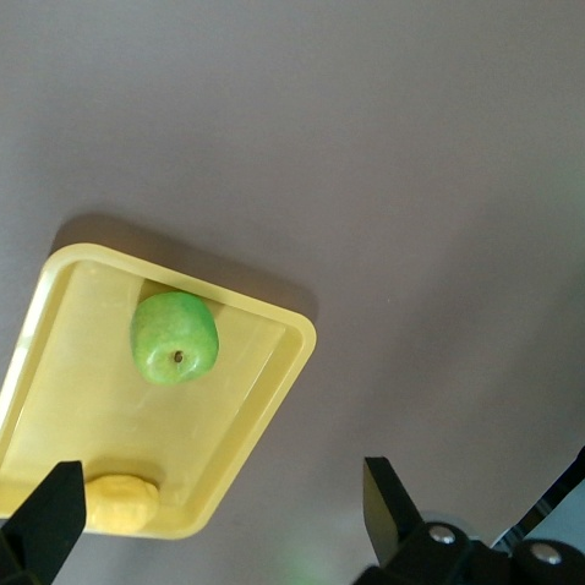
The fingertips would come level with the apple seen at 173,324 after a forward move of twenty-three centimetres.
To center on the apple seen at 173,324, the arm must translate left.
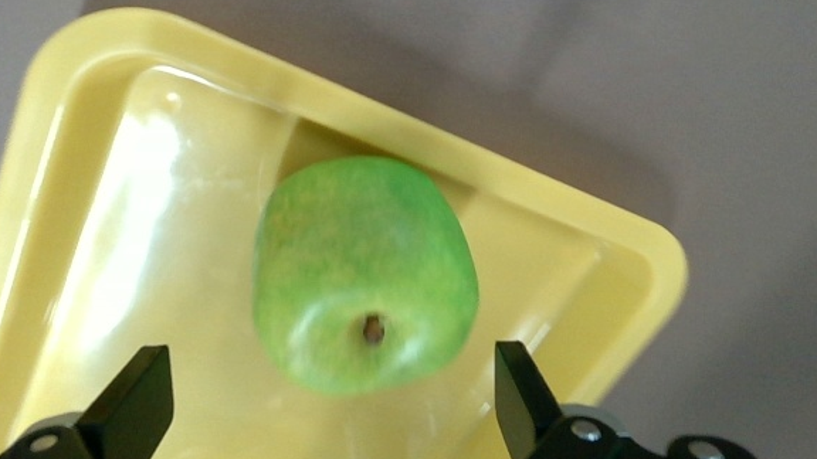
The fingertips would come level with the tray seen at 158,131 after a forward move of five centimetres.
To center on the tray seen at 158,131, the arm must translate left.
